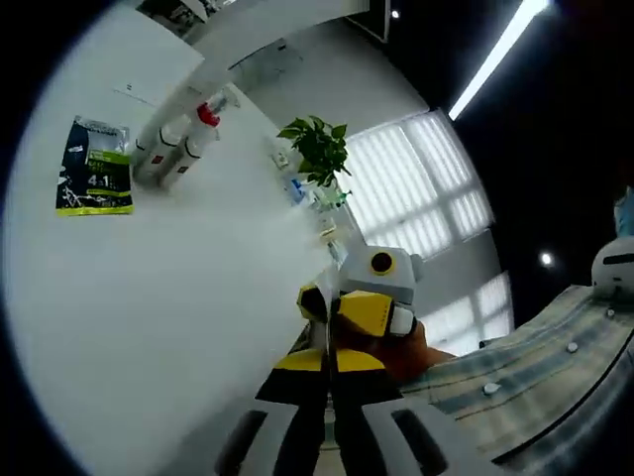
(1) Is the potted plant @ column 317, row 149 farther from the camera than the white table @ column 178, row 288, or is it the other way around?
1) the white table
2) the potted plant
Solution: 2)
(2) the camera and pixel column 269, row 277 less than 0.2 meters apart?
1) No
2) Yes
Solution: 1)
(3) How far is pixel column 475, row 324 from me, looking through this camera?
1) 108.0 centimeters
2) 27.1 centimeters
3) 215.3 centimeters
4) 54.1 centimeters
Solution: 3)
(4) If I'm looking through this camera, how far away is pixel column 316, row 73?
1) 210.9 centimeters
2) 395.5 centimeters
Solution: 1)
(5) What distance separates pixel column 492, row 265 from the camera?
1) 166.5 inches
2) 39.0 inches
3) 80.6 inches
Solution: 3)
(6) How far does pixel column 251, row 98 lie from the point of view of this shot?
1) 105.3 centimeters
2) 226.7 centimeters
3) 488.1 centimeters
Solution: 2)
